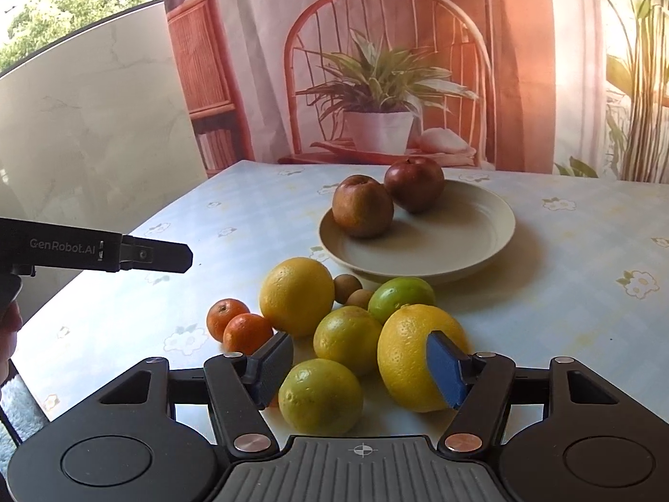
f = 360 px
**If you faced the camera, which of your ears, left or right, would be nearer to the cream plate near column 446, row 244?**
left

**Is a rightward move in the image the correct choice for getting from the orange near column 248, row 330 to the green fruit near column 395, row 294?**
yes

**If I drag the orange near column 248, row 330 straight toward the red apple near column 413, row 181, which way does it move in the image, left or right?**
right

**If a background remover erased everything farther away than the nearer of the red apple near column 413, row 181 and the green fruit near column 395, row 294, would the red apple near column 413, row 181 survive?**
no

